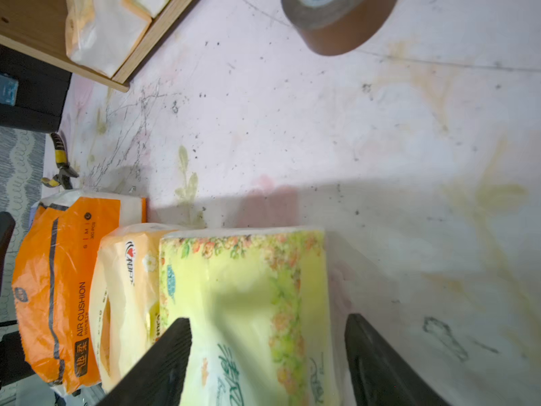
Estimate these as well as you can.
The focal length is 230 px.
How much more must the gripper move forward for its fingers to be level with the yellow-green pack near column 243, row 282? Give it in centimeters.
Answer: 0.8
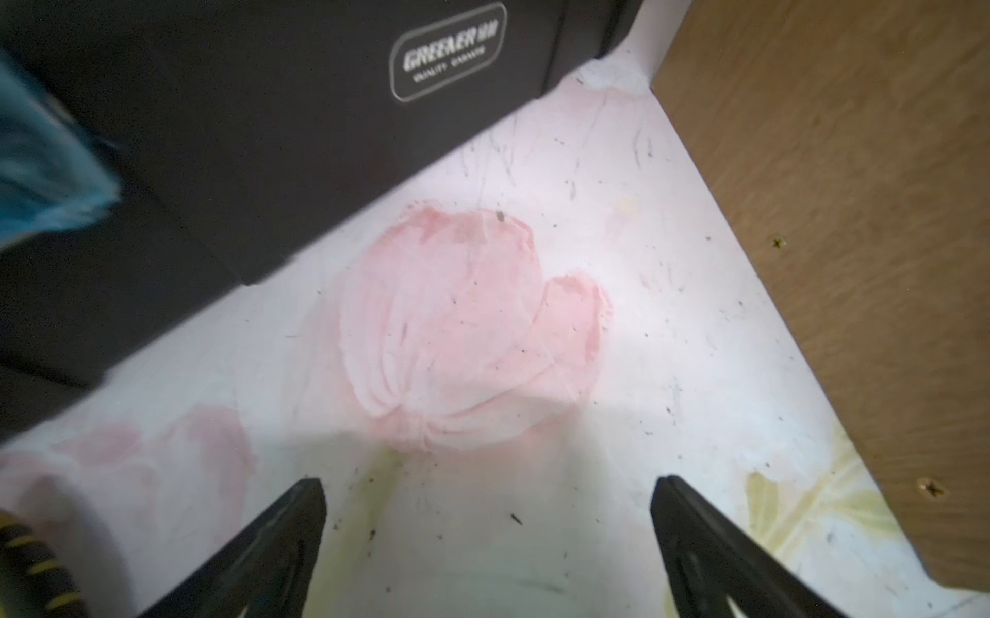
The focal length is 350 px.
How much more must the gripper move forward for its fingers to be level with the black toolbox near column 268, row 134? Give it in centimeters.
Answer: 4.8
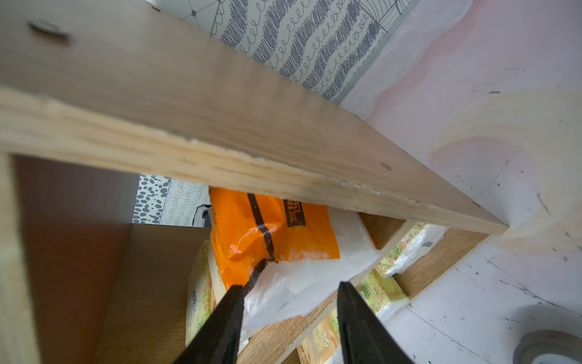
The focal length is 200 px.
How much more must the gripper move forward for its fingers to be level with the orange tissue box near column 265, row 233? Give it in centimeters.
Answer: 2.2
